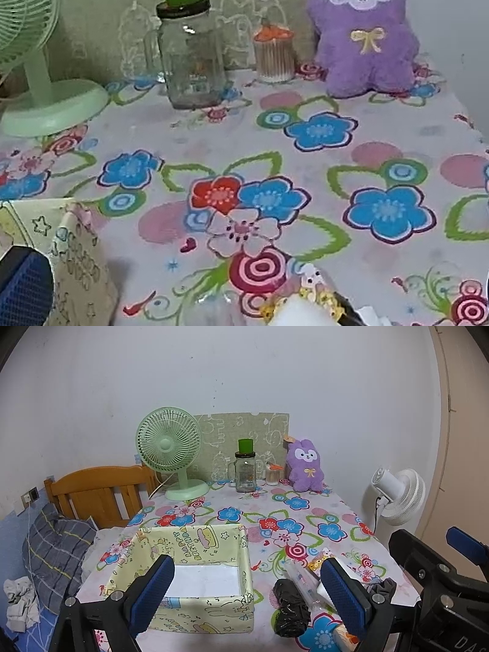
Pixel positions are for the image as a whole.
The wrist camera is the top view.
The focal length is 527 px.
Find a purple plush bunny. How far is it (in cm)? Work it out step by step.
Pixel: (364, 22)
Edges: (315, 29), (408, 15)
Size in pixels = sqrt((408 - 315)^2 + (29 - 15)^2) = 94 px
True size: about 13.1 cm
Depth = focal length * true size / size in pixels = 527 * 13.1 / 94 = 73.4 cm
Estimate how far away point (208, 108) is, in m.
0.71
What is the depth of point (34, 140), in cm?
67.3
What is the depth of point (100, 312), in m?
0.34
